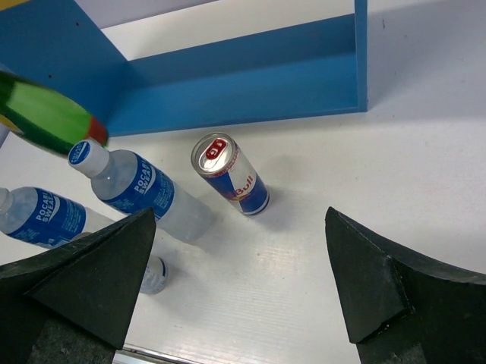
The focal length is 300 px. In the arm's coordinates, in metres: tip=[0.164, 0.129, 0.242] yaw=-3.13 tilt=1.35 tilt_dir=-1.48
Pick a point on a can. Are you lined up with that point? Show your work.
Can: pixel (218, 159)
Going straight down, the gripper lands at: (314, 280)
Offset right in the image ≈ -0.070 m
Offset up in the image ≈ 0.108 m
Image right, in the arm's axes = (cos(yaw), sin(yaw)) = (cos(-3.13), sin(-3.13)) = (-1.000, -0.012)
Image up, in the arm's axes = (-sin(yaw), cos(yaw)) = (0.012, -1.000)
Move = offset right · image right + offset up · image up = -0.070 · (-1.000, -0.012) + 0.108 · (0.012, -1.000) = (0.071, -0.107) m
Target = tip + move = (0.164, 0.129) + (0.071, -0.107) = (0.235, 0.022) m
Length of the move = √(0.071² + (-0.107)²) = 0.128 m
Lined up (within 0.02 m)? 0.128 ≥ 0.02, so no
